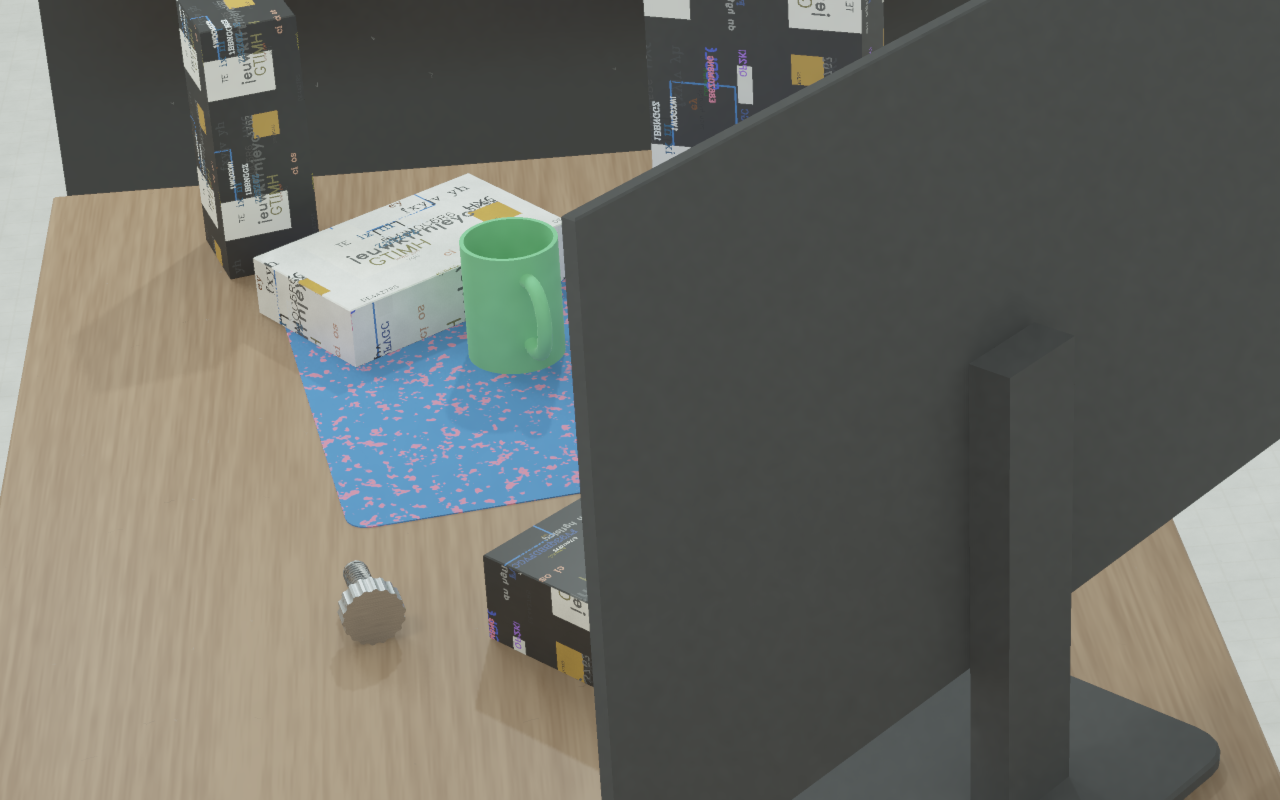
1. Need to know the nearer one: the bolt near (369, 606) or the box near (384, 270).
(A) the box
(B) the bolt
B
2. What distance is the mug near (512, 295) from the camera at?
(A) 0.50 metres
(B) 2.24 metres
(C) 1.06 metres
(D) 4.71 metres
B
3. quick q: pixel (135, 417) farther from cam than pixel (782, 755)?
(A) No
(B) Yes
B
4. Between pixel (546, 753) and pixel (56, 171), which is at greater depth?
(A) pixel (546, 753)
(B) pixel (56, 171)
B
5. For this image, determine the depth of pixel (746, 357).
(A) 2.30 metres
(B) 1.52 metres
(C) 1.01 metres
B
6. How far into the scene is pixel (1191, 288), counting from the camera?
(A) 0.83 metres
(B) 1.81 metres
B
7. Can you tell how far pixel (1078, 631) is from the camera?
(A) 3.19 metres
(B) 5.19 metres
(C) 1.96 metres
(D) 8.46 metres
C
